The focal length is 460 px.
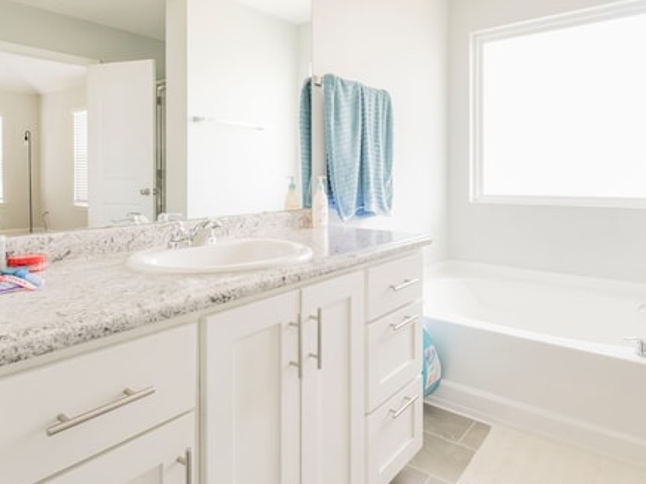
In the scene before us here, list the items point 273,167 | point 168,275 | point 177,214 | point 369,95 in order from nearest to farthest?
point 168,275
point 177,214
point 273,167
point 369,95

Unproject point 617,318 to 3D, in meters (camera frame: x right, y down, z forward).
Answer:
(1.63, 0.42, 2.46)

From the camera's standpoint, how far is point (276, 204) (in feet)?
6.44

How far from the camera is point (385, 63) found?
8.24ft

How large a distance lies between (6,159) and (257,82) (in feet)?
3.03

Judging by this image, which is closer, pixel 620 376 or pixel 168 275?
pixel 168 275

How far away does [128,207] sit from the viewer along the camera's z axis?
1.47 metres

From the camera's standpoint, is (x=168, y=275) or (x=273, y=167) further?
(x=273, y=167)

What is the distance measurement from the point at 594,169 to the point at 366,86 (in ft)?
4.95

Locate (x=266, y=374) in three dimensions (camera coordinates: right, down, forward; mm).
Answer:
(-124, 298, 1059)

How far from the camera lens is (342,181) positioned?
2.16 m

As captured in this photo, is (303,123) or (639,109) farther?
(639,109)

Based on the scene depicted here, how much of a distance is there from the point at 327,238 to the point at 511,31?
7.19ft

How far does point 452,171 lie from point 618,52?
1.19 metres

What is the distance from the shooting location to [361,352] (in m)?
1.36

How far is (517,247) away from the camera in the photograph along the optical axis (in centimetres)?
293

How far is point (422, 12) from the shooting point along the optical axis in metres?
2.83

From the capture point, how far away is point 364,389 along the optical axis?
138 centimetres

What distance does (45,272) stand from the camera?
1.16 m

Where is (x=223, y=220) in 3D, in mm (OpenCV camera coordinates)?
(-359, -79, 1734)

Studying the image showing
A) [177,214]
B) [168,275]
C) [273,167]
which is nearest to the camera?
[168,275]

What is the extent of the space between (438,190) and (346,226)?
1162 millimetres

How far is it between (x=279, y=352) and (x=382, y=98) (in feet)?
5.62
